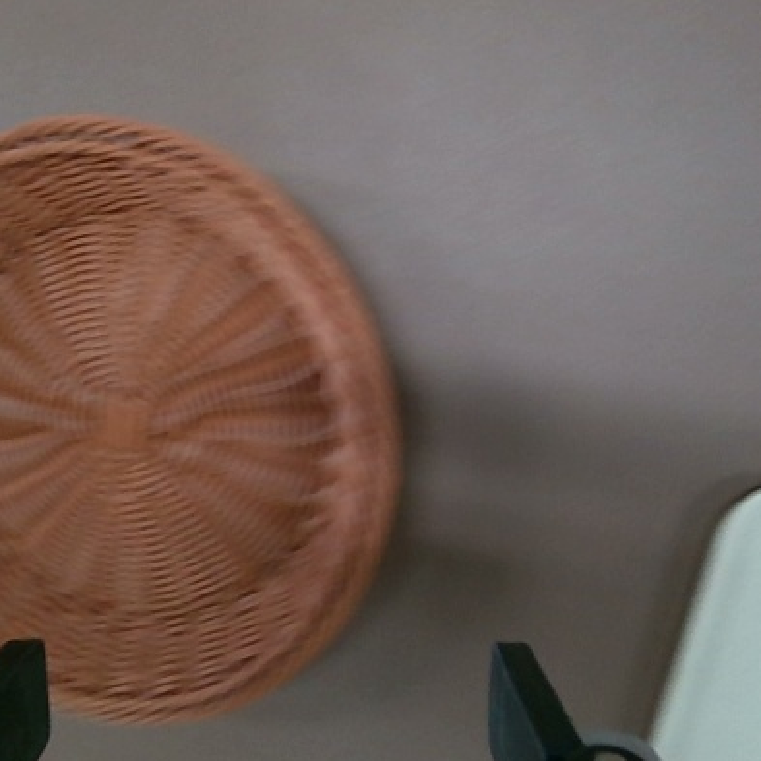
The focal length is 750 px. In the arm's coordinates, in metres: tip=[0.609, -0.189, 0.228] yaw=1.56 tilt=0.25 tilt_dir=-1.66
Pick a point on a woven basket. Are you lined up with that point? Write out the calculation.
Woven basket: at (121, 399)
Where the gripper would land: (394, 477)
Error right in the picture: about -0.151 m
Error up in the picture: about 0.025 m
Picture right, in the arm's axes = (cos(yaw), sin(yaw)) = (cos(1.56), sin(1.56)) = (0.011, 1.000)
Picture up, in the arm's axes = (-sin(yaw), cos(yaw)) = (-1.000, 0.011)
Move = error right * picture right + error up * picture up = -0.151 * (0.011, 1.000) + 0.025 * (-1.000, 0.011) = (-0.027, -0.151) m
New position = tip + move = (0.609, -0.189) + (-0.027, -0.151) = (0.582, -0.340) m
Length of the move = sqrt((-0.027)^2 + (-0.151)^2) = 0.153 m
Lined up (within 0.02 m)? 0.153 >= 0.02, so no
